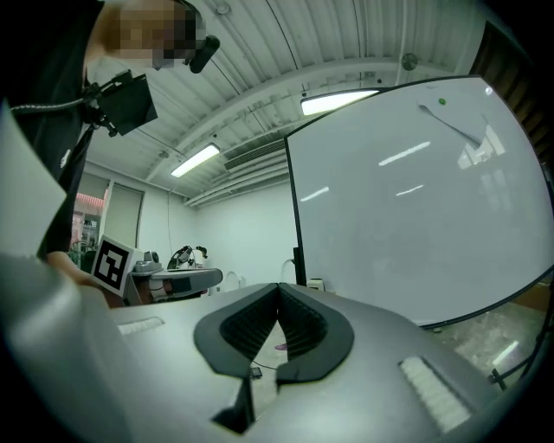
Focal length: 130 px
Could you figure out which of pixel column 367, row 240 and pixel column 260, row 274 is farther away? pixel column 260, row 274
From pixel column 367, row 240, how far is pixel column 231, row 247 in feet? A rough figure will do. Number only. 10
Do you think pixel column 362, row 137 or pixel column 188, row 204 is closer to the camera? pixel column 362, row 137
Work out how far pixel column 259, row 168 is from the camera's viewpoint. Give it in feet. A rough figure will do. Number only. 7
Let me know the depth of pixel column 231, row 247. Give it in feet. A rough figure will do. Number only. 9
